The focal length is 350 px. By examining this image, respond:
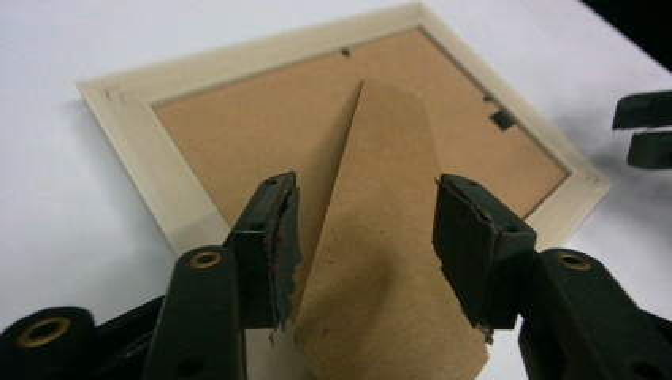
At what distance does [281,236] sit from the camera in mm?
83

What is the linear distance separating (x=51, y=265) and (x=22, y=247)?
0.014 m

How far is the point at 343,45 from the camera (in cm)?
22.8

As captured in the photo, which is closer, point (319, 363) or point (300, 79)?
point (319, 363)

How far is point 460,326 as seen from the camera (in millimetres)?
96

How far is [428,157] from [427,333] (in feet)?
0.346

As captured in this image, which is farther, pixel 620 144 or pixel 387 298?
pixel 620 144

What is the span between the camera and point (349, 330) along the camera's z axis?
8.7 centimetres

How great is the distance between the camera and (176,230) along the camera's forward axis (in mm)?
140

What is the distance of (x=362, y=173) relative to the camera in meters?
0.146

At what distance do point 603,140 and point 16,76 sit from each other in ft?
1.335

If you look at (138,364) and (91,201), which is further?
(91,201)

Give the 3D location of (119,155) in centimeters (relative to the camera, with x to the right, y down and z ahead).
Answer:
(-9.4, -1.5, 14.9)

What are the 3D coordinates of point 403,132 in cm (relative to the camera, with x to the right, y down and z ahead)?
(3.6, -3.2, 18.7)

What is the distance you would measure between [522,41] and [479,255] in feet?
1.116

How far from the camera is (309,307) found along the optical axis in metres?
0.089

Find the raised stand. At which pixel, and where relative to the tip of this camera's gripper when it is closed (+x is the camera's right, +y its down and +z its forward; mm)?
(381, 262), offset (4, 14, -9)

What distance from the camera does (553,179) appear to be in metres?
0.222
